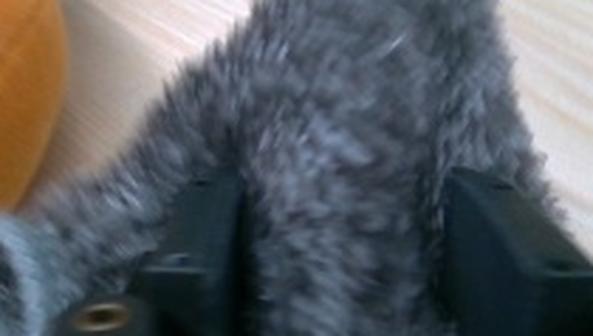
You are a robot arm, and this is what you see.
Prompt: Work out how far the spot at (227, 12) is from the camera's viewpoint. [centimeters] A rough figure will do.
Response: approx. 21 cm

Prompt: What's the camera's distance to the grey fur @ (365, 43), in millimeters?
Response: approx. 96 mm

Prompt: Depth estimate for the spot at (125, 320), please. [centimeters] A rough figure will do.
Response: approx. 7 cm

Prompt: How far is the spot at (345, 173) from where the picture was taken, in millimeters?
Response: approx. 88 mm

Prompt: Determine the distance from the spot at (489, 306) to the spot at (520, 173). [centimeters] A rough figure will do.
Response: approx. 4 cm

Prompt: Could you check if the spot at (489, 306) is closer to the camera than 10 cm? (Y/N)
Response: Y

